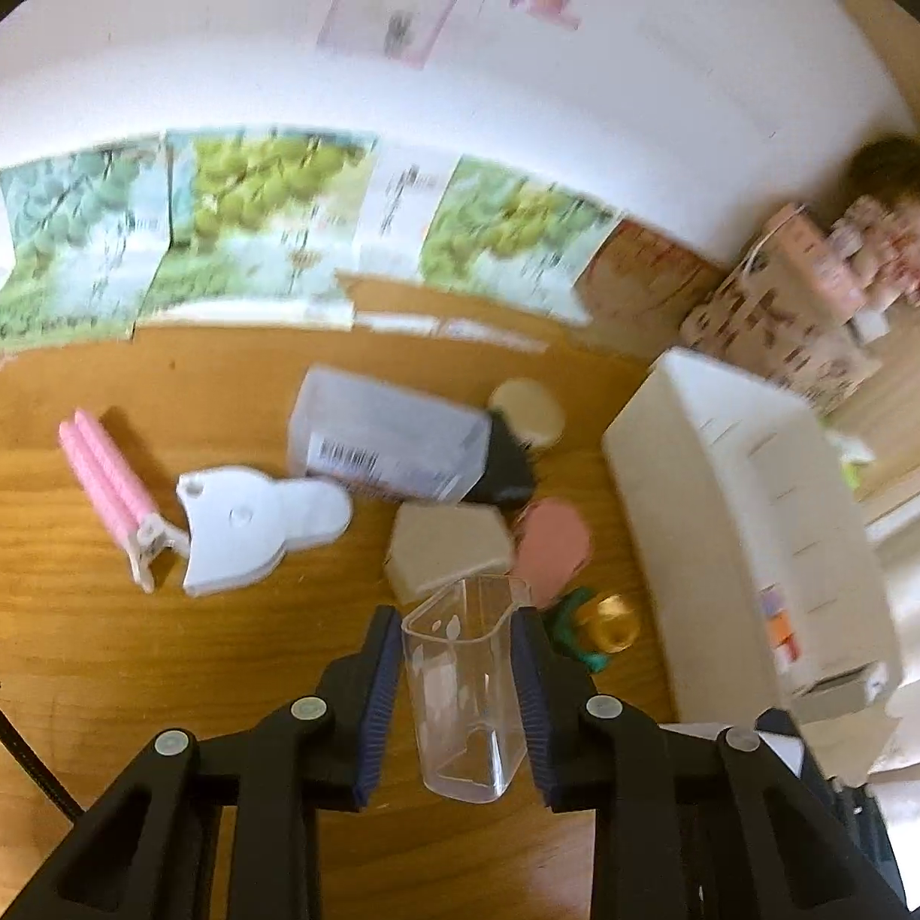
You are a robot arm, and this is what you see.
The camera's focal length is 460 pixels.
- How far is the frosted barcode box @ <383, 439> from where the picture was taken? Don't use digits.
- One hundred ninety-four millimetres
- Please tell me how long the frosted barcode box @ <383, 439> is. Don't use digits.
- Eighty-seven millimetres
